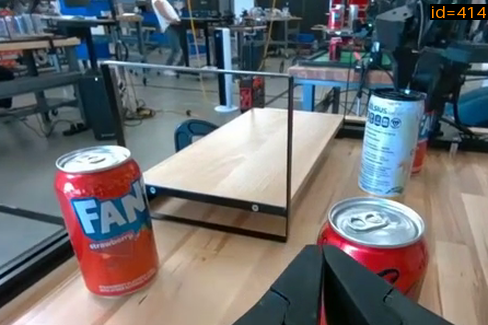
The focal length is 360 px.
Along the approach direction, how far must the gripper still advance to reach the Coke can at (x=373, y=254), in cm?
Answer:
Roughly 6 cm ahead of the tips.
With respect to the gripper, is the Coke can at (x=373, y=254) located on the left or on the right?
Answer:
From what I can see, right.
